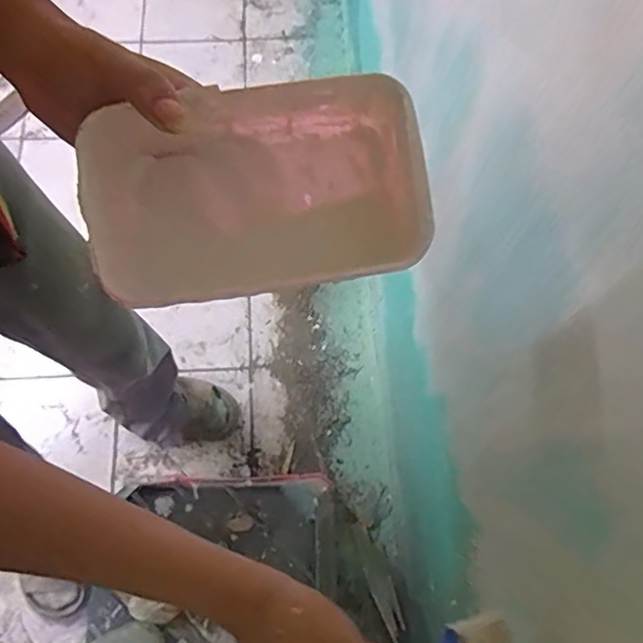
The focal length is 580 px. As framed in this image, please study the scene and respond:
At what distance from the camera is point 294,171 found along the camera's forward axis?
390 millimetres

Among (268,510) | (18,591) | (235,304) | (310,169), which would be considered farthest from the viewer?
(235,304)

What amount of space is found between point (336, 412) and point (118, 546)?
2.885 feet

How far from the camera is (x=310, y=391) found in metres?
1.244

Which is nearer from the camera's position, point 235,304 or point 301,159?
point 301,159

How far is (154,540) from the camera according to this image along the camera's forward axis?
0.372 meters

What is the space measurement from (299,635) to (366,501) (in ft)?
2.754

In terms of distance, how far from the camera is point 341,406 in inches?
48.57

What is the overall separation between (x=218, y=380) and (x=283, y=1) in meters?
1.075

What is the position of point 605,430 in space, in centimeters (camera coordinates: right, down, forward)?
(17.3, 6.6, 35.3)

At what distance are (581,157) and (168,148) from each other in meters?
0.266

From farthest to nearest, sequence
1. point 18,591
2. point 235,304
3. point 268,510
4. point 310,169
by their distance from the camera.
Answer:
point 235,304 → point 18,591 → point 268,510 → point 310,169

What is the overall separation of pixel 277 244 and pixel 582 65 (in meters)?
0.223

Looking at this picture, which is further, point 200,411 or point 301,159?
point 200,411

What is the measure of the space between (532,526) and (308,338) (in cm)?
82.6

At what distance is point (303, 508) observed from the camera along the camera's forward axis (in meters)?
0.722

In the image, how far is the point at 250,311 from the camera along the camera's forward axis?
4.242ft

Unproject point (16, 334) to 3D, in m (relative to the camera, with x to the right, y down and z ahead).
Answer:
(-0.374, 0.016, 0.709)

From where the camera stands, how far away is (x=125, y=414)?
114.7cm

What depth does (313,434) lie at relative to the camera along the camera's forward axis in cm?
121.0

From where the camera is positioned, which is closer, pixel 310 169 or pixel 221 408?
pixel 310 169

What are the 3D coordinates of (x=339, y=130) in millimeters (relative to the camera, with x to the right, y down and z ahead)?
(12, -128, 387)

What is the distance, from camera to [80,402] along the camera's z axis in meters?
1.264
